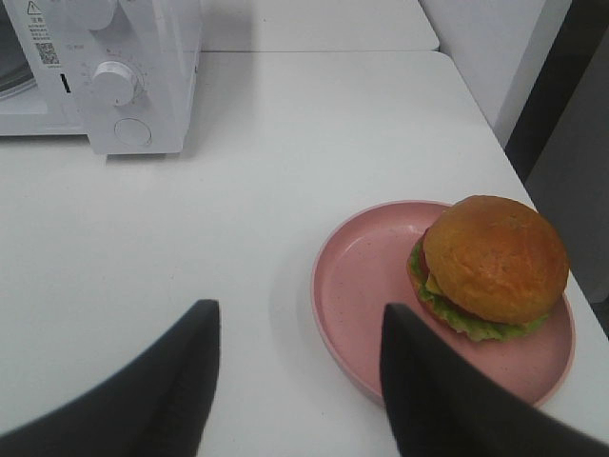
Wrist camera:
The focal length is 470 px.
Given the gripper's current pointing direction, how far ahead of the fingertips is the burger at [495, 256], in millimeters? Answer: approximately 197 millimeters
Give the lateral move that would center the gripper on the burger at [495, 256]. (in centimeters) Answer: right: 13.7 centimeters
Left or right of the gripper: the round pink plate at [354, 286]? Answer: right
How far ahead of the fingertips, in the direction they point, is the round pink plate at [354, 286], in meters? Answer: approximately 0.257 meters
